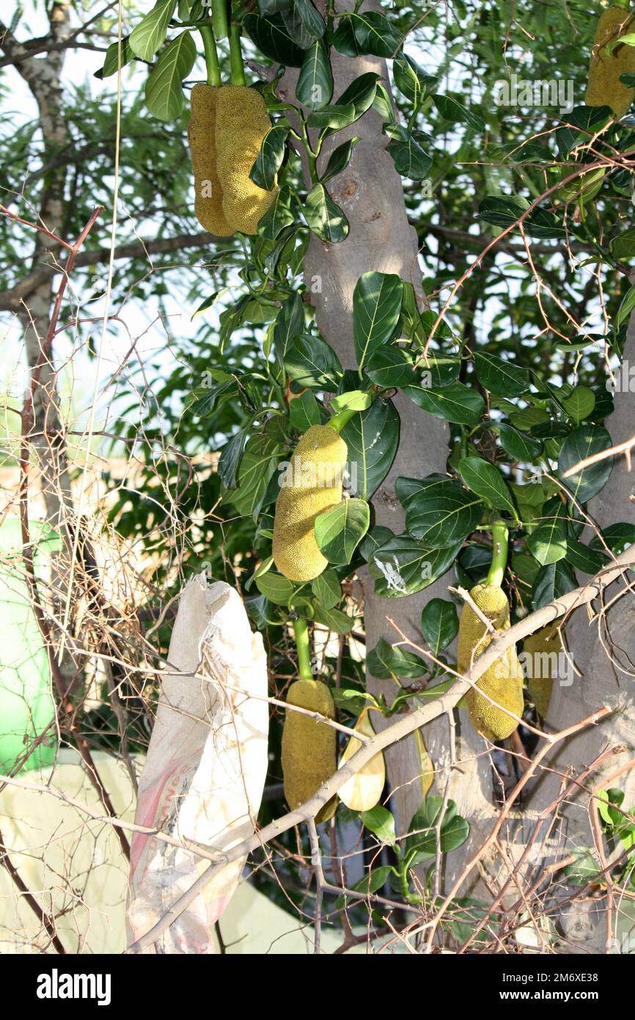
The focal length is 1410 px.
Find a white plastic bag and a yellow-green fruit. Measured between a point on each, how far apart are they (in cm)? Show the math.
White plastic bag: pixel (201, 767), depth ≈ 173.7 cm
Yellow-green fruit: pixel (307, 501), depth ≈ 176.1 cm
Gap across the image ≈ 35.2 cm
Depth gap = 176.1 - 173.7 = 2.4 cm
Distance = √(gap across the image² + depth gap²) = √(35.2² + 2.4²) = 35.3 cm
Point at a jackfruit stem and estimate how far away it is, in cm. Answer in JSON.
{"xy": [235, 55], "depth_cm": 191.0}
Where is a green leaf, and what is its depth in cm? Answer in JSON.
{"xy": [375, 312], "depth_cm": 186.0}
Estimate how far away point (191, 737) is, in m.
1.900
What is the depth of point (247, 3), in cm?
196.2
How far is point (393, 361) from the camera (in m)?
1.817
